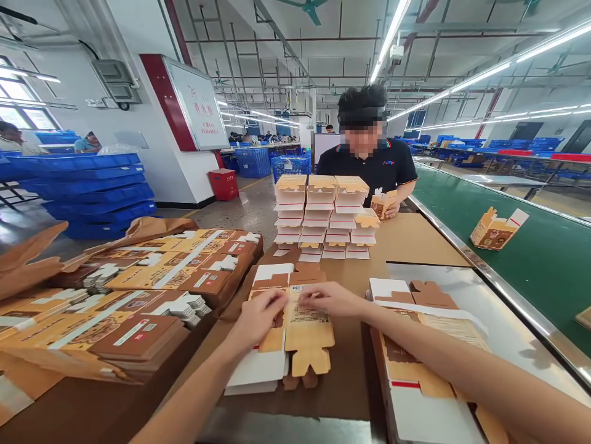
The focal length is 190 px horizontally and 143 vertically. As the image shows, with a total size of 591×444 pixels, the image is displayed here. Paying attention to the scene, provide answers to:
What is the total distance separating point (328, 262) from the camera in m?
0.54

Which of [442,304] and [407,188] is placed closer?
[442,304]

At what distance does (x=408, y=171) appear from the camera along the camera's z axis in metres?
0.91

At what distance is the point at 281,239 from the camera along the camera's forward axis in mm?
574

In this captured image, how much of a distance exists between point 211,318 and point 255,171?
4047mm

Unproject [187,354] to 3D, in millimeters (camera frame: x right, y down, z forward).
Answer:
(-190, 313, 376)

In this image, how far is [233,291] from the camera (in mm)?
465

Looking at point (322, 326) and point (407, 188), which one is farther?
point (407, 188)

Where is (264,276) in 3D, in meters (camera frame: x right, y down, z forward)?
(-0.061, 0.148, 0.411)

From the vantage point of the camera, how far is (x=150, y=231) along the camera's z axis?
66.9 cm

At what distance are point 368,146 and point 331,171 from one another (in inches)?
9.08

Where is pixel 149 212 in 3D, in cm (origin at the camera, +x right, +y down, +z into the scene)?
(-155.2, -13.7, 236.6)

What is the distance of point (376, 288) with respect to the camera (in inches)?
13.24

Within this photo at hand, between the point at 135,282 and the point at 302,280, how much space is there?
383 mm

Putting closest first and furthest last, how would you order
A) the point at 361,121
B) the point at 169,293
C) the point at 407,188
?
the point at 169,293 < the point at 361,121 < the point at 407,188

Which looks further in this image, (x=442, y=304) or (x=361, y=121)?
(x=361, y=121)

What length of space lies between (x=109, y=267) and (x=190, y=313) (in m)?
0.31

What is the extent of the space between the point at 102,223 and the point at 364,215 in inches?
105.64

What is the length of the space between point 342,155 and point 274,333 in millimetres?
932

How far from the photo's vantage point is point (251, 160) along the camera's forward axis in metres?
4.10

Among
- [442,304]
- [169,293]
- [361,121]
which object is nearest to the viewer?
[442,304]

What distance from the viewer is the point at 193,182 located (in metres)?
2.56

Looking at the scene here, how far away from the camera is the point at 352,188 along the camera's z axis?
1.362 ft
